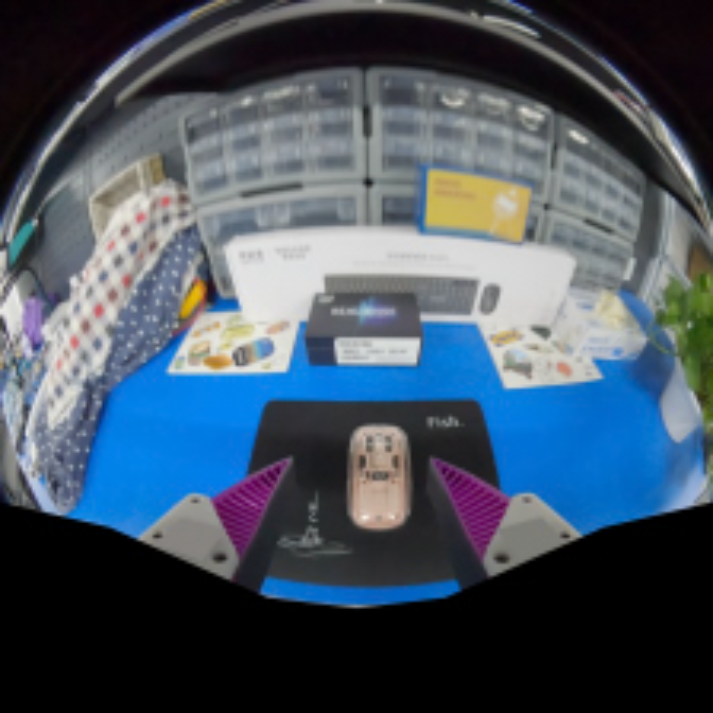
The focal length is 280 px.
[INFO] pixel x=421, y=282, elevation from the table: 7.3 cm.
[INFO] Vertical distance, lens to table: 27.2 cm.
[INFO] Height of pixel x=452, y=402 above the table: 0.0 cm.
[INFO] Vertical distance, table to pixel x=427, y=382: 0.0 cm.
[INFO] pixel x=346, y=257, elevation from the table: 11.1 cm.
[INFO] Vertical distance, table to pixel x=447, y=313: 2.0 cm.
